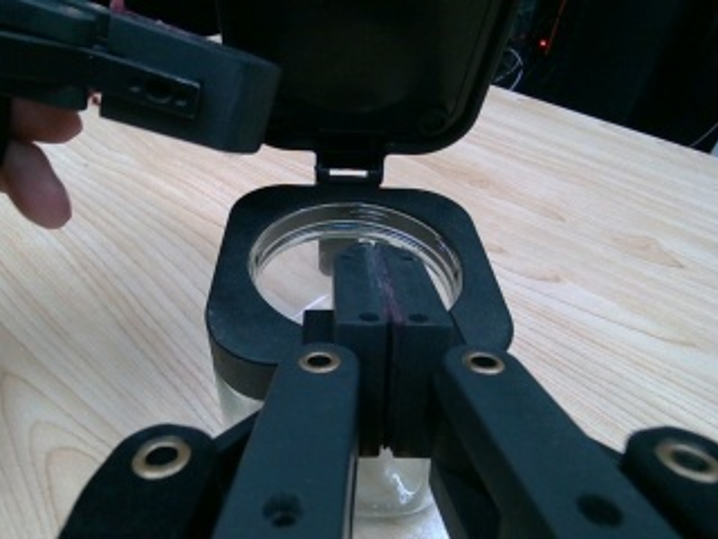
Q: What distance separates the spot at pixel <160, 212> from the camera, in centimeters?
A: 28.0 cm
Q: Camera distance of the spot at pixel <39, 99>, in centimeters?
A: 10.1 cm
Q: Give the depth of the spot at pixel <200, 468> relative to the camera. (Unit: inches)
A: 2.2 in
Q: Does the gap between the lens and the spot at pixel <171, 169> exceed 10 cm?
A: Yes
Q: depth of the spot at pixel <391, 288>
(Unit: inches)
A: 3.6 in
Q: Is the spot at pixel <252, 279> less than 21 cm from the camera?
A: Yes
